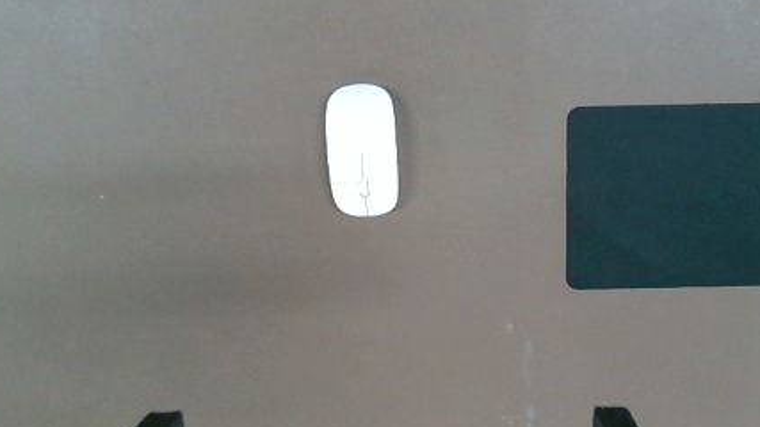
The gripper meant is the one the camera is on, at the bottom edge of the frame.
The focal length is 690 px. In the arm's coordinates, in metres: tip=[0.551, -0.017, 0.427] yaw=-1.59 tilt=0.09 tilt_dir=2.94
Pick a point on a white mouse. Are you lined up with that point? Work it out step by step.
White mouse: at (362, 109)
Spot straight below the gripper: (432, 142)
Offset right in the picture ≈ -0.058 m
Offset up in the picture ≈ 0.031 m
Picture right, in the arm's axes = (cos(yaw), sin(yaw)) = (cos(-1.59), sin(-1.59)) = (-0.019, -1.000)
Picture up, in the arm's axes = (-sin(yaw), cos(yaw)) = (1.000, -0.019)
Move = offset right × picture right + offset up × picture up = -0.058 × (-0.019, -1.000) + 0.031 × (1.000, -0.019) = (0.032, 0.057) m
Goal = tip + move = (0.551, -0.017) + (0.032, 0.057) = (0.583, 0.040) m
Length of the move = √(0.032² + 0.057²) = 0.065 m
Lined up (within 0.02 m)? 0.065 ≥ 0.02, so no
